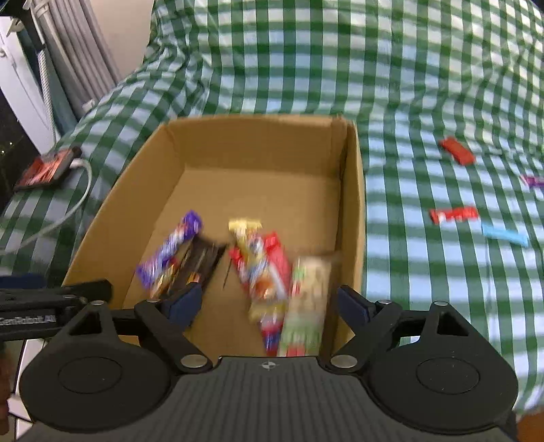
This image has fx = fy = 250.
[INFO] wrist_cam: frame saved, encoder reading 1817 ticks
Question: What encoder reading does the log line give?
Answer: The encoder reading is 1817 ticks.

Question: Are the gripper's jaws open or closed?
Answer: The gripper is open.

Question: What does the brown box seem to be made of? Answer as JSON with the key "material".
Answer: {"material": "cardboard"}

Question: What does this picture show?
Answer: A brown box with several colourful wrapped packets in it sits on a green and white patterned cloth, with a few more small packets lying off to the right and black gripper fingers at the bottom.

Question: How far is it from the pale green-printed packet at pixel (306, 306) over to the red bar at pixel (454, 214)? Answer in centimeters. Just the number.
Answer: 28.5

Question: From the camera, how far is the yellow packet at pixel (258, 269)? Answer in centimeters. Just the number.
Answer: 25.4

